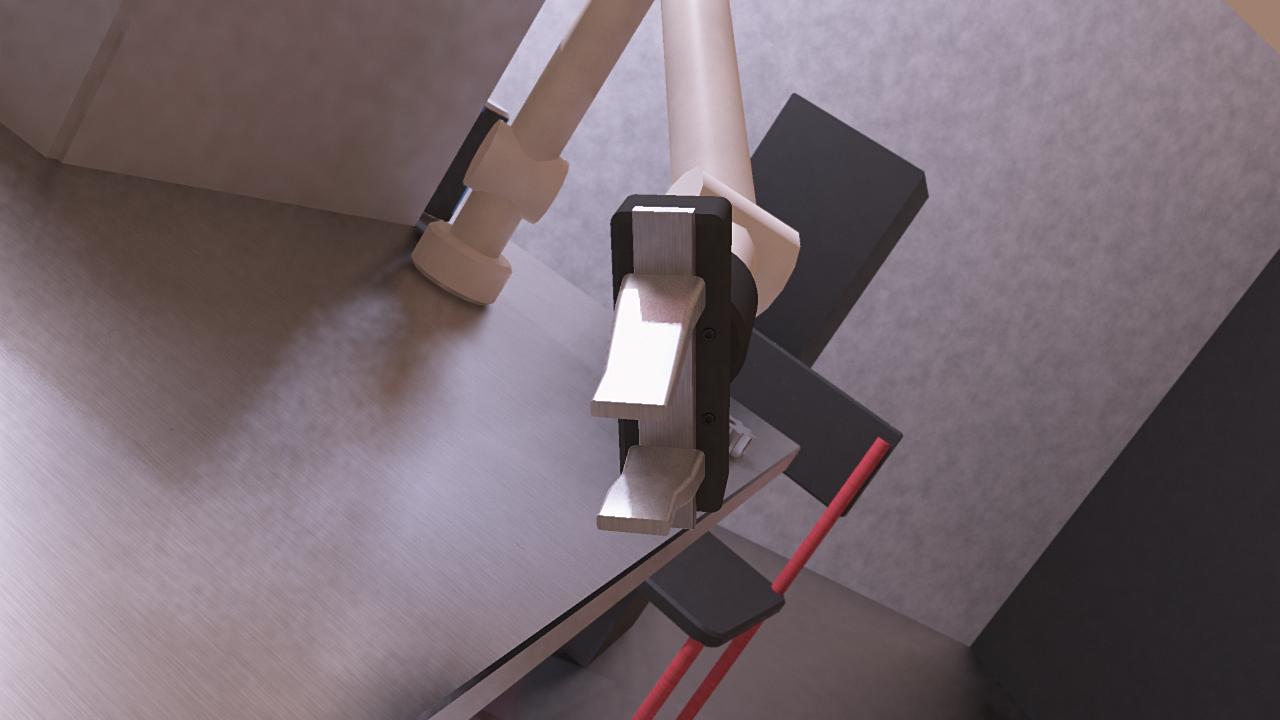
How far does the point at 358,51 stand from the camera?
66.2 cm

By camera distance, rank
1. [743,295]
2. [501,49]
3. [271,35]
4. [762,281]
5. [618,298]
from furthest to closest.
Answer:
[501,49]
[271,35]
[762,281]
[743,295]
[618,298]

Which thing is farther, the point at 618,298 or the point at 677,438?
the point at 677,438

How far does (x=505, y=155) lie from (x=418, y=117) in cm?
10.1

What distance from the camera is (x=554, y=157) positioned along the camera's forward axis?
2.413ft

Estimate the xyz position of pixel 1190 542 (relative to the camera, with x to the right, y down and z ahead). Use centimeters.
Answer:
(199.5, 66.1, 359.8)

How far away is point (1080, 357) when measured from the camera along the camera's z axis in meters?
3.816

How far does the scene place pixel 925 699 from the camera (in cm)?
332.4

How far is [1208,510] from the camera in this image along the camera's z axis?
3596mm

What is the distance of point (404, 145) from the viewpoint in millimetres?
778

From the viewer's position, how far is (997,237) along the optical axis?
11.630 ft

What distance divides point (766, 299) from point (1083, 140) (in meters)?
3.433

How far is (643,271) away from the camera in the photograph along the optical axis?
0.342 meters

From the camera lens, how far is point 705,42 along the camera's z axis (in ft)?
1.842

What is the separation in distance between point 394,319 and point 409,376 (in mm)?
84

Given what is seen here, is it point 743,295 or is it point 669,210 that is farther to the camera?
point 743,295

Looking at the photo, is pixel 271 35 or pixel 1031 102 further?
pixel 1031 102

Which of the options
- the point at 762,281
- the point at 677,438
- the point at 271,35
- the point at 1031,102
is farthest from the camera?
the point at 1031,102

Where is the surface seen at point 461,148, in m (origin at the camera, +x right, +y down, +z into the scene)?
(-0.163, -0.193, 0.908)

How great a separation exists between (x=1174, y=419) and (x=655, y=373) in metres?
4.154

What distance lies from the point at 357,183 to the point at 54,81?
263mm

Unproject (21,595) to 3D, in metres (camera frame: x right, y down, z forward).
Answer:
(-0.150, 0.057, 0.242)

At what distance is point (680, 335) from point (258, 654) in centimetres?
15.3
